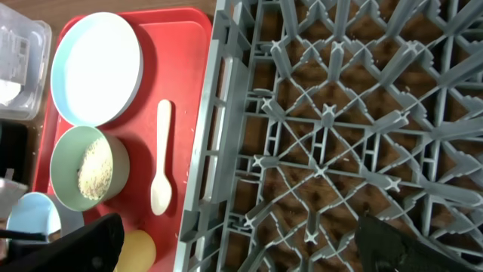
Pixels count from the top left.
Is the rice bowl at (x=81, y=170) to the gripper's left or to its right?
left
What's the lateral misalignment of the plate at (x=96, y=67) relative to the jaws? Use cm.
left: 23.9 cm
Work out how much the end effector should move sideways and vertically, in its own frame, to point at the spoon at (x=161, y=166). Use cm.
left: 11.0 cm, down: 11.0 cm
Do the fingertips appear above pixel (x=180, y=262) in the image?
yes
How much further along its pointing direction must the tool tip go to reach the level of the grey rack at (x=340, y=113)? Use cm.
18.6 cm
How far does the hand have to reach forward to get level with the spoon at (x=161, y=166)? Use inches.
8.6 in
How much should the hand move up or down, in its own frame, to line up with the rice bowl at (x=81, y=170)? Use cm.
down: 13.6 cm
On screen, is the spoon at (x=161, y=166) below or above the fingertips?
above
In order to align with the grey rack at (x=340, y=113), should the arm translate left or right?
right
